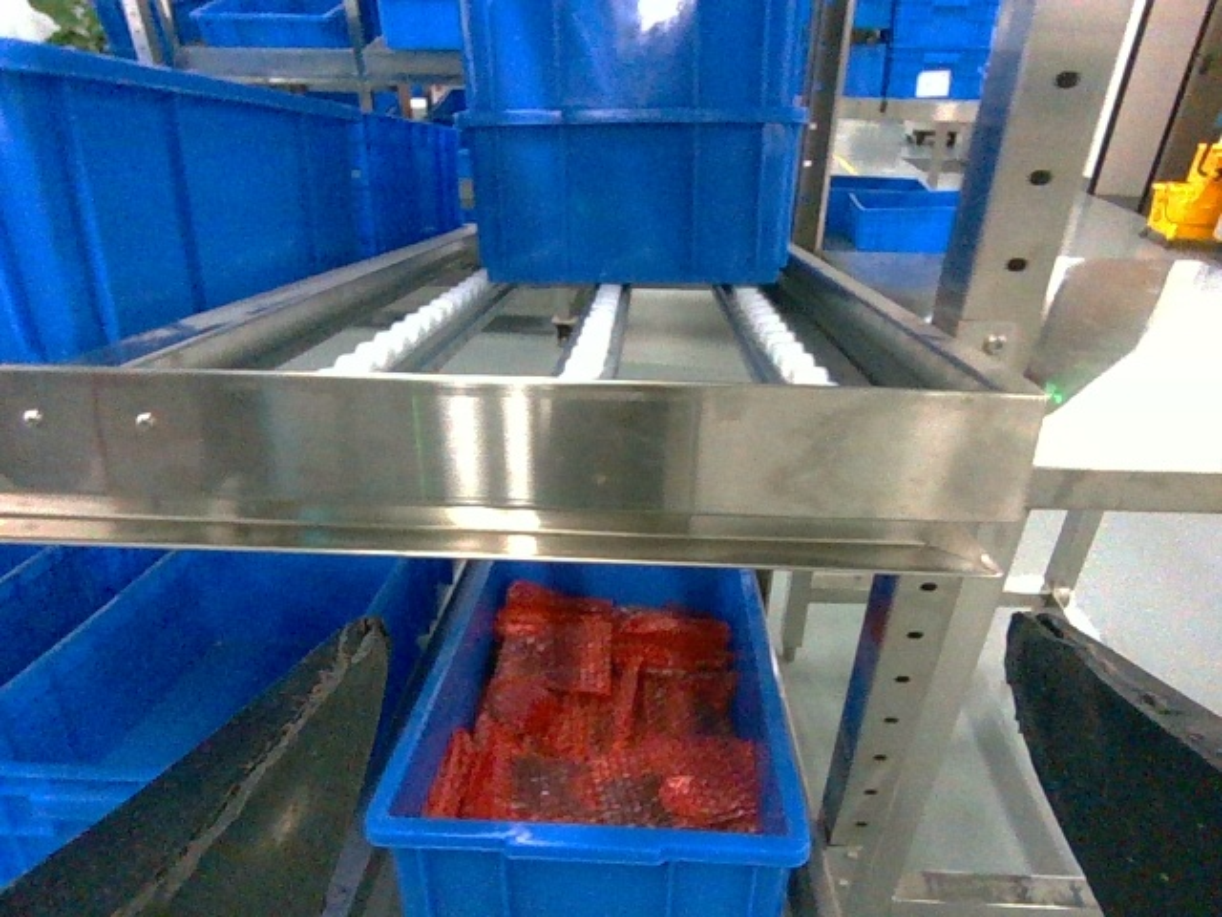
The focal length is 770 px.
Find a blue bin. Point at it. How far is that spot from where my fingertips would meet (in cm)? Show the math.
Where the fingertips would meet: at (690, 650), depth ≈ 10.1 cm
Blue bin: at (461, 868), depth ≈ 60.7 cm
Ahead = object depth - fingertip depth = 60.7 - 10.1 = 50.6 cm
Right of the fingertips ≈ -13.7 cm
Down from the fingertips ≈ 28.8 cm
Total distance = √(ahead² + right² + down²) = √(50.6² + (-13.7)² + 28.8²) = 59.8 cm
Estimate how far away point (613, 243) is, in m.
0.806
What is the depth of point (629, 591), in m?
1.029
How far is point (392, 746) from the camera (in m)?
0.869
